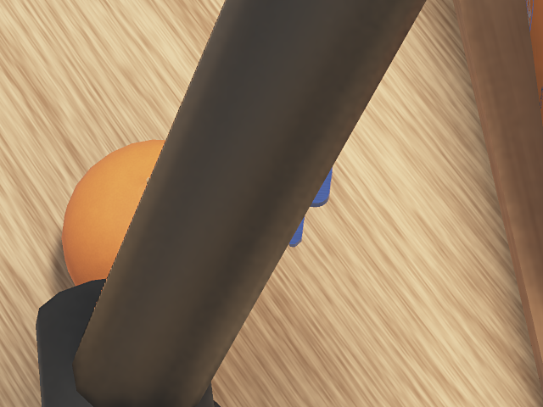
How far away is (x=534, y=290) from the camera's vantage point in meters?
0.81

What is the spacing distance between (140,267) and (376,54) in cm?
13.5

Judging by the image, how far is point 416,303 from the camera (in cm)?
83.0

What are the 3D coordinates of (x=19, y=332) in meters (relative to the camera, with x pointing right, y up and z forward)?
(-0.101, -0.052, 0.831)

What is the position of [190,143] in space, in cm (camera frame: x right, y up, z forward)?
(-2.1, 1.6, 54.8)

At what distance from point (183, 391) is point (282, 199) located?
123 millimetres

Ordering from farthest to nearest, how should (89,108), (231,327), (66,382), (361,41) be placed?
(89,108) → (66,382) → (231,327) → (361,41)

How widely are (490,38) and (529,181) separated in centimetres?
7.0

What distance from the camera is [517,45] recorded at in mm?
867

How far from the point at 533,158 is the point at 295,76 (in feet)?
1.16

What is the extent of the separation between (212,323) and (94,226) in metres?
0.18

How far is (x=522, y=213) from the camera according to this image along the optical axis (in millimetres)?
828

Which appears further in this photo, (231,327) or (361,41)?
(231,327)

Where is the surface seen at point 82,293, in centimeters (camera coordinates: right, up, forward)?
(-6.3, -3.0, 69.4)

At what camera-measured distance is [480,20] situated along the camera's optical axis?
0.87m

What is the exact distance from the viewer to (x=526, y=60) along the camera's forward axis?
2.831 feet

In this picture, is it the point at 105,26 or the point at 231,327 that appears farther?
the point at 105,26

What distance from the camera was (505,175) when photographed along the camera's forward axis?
83.7cm

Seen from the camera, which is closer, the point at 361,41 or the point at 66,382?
the point at 361,41

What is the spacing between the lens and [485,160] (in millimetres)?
860

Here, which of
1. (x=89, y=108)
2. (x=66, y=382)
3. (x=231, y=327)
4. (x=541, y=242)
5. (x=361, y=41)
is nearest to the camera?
(x=361, y=41)

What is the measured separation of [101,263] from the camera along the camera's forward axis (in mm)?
779

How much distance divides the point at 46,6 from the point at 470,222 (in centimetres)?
21.2
